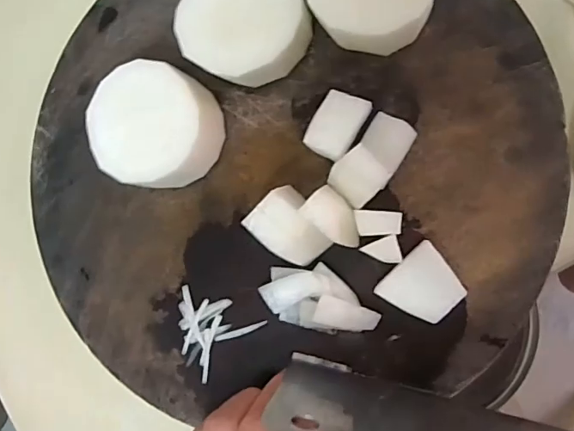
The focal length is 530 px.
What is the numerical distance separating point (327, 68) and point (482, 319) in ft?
0.492

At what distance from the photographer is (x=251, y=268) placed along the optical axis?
0.272 metres

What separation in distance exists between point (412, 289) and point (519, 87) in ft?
0.377

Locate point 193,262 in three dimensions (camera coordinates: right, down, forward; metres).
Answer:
(-0.051, 0.025, 0.283)

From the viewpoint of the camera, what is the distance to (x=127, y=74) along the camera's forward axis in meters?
0.254

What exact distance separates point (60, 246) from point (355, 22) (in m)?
0.215

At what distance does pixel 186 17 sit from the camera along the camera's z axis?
0.245 metres

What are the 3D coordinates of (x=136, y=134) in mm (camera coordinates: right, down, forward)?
(-74, -40, 249)

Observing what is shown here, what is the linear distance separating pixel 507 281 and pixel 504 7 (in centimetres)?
14.3

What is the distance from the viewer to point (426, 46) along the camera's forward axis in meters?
0.254

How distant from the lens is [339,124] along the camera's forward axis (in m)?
0.255

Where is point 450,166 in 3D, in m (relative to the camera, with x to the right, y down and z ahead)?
(0.080, -0.025, 0.251)

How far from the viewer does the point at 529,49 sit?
24.2 centimetres

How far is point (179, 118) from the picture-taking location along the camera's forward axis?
0.247 meters

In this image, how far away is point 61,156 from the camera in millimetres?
307

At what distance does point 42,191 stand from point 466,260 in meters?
0.253

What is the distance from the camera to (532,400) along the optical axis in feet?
2.268
